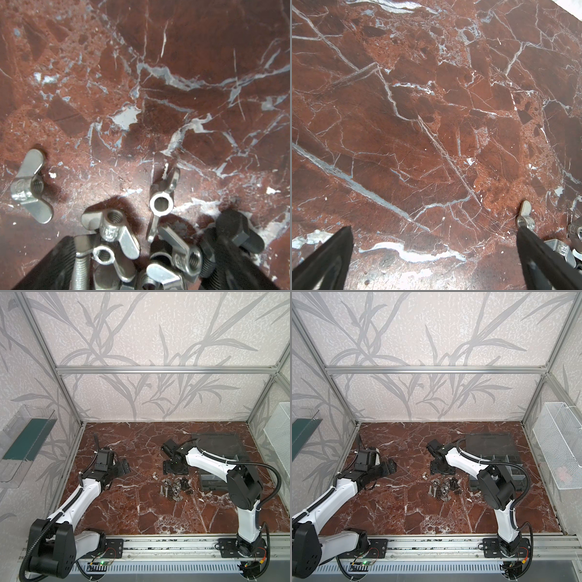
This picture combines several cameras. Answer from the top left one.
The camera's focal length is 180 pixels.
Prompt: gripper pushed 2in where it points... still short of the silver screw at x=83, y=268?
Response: No

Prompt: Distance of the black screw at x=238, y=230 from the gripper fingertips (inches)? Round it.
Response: 3in

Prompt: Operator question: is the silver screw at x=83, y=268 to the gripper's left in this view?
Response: Yes

